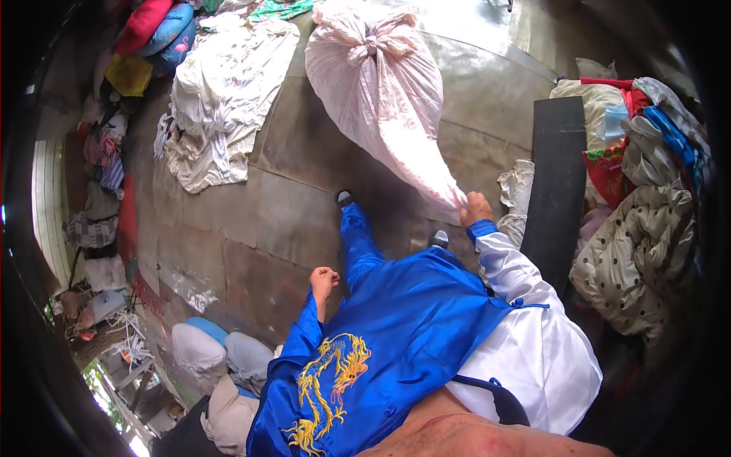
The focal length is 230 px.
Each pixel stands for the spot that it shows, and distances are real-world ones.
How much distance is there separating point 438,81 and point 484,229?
2.960 feet

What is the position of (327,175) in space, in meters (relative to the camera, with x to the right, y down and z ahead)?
(-0.207, -0.253, 1.419)

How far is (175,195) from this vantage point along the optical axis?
1630mm

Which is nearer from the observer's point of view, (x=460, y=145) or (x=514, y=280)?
(x=514, y=280)

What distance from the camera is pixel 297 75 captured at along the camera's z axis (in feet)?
4.24

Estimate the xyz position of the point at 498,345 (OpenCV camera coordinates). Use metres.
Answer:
(0.145, 0.135, 0.188)

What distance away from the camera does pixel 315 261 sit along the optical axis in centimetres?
156.3

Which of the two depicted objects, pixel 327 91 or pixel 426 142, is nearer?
pixel 426 142

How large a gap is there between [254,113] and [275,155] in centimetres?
35.9

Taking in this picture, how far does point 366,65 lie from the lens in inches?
36.80

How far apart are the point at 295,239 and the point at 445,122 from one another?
1.23 m

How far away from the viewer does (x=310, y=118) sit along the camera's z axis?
53.24 inches

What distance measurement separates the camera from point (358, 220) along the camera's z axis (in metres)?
1.27

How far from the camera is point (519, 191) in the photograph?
1.13 meters

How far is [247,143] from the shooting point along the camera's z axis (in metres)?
1.46

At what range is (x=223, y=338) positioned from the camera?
1743mm

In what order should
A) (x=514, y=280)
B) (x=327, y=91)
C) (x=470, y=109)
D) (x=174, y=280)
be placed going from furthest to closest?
(x=174, y=280) > (x=470, y=109) > (x=327, y=91) > (x=514, y=280)

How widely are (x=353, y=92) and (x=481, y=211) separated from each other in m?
0.85

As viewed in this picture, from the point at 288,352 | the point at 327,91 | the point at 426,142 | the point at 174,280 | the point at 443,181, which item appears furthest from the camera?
the point at 174,280

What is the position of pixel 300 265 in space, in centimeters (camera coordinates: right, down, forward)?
(-42.4, 34.1, 157.6)

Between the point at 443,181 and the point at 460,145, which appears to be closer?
the point at 443,181

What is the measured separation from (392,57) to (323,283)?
1005 mm

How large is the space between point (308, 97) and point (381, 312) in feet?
4.54
